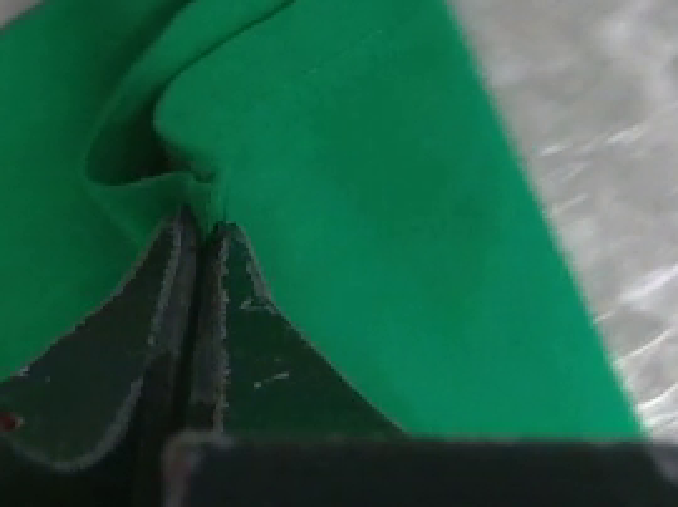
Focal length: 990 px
The depth at pixel x=563, y=192 is 9.0 inches.
Comparing how far pixel x=156, y=337 and pixel x=64, y=317 are from the camera, the farther is pixel x=64, y=317.
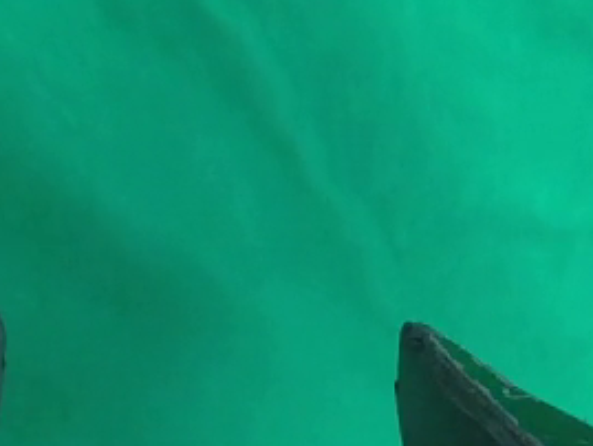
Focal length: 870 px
The depth at pixel x=305, y=166 is 9.6 inches.
Comparing how far pixel x=477, y=411 and pixel x=589, y=56 are from the camera, the farther is pixel x=589, y=56.
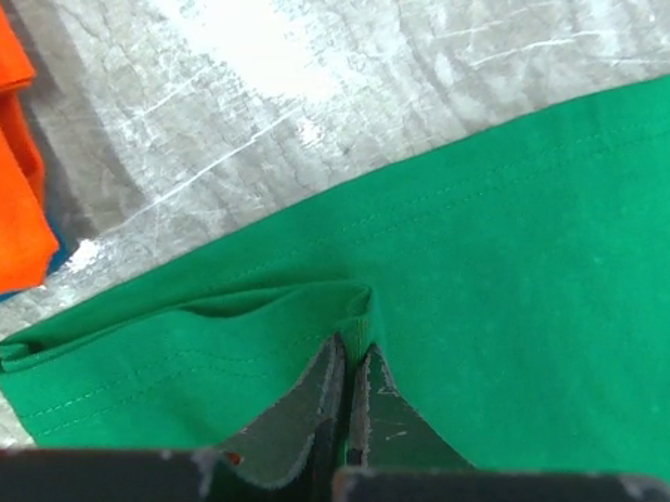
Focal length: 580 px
The depth at pixel x=245, y=140 is 7.0 inches.
Comparing how far pixel x=360, y=424 and pixel x=73, y=70 are from the camera, the farther is pixel x=73, y=70.
